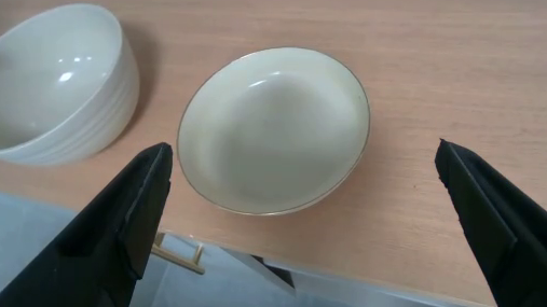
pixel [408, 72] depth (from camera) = 29 cm
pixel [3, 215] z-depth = 62 cm
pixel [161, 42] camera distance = 38 cm
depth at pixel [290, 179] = 25 cm
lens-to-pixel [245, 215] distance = 25 cm
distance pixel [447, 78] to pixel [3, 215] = 72 cm
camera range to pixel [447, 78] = 27 cm
